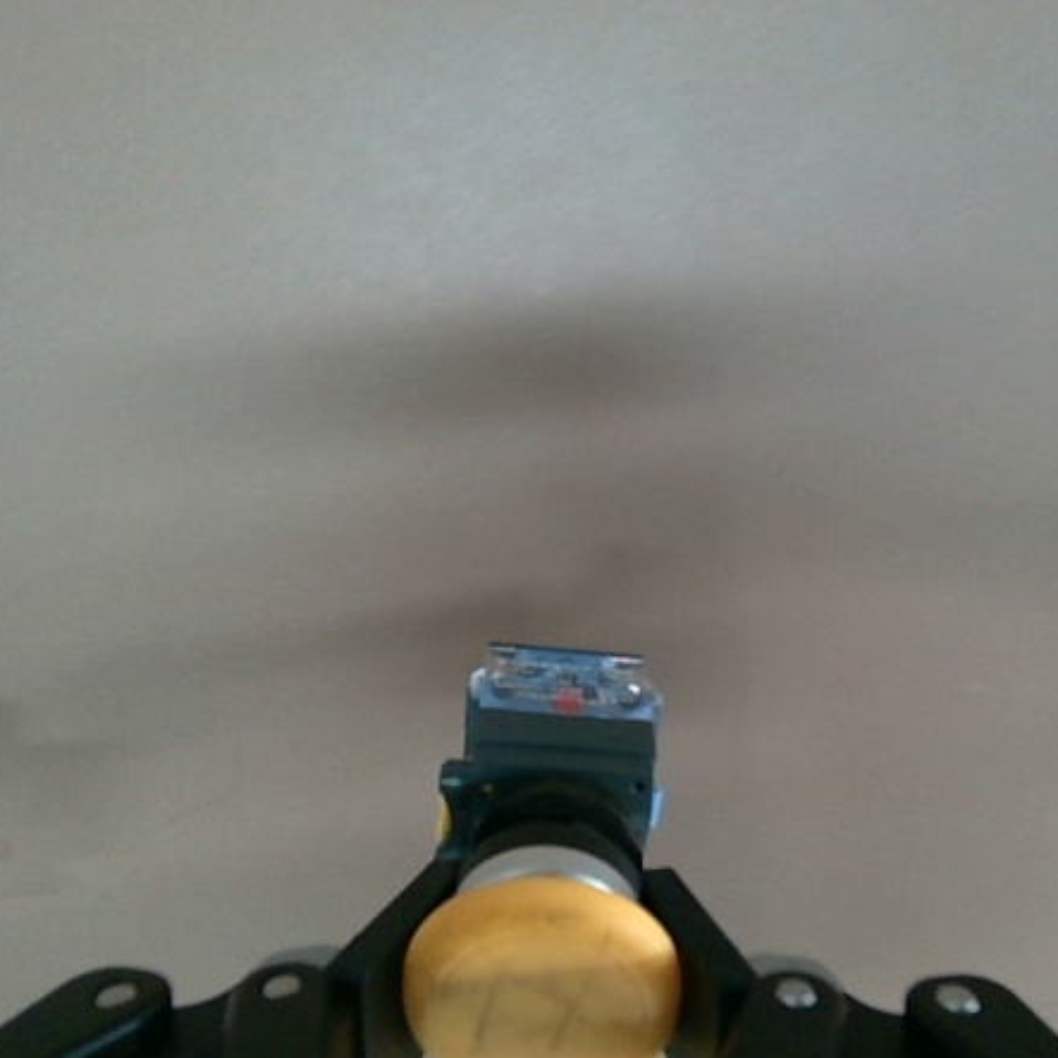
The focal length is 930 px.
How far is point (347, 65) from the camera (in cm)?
24.8
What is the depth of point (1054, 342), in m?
0.287
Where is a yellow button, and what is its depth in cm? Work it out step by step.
Location: (543, 989)
Edge pixels: (404, 991), (679, 991)
Apparent size = 679 - 404 = 275 px
Real size: about 3.6 cm
Distance from the camera = focal length * real size / apparent size = 930 * 3.6 / 275 = 12.2 cm
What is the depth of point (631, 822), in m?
0.157
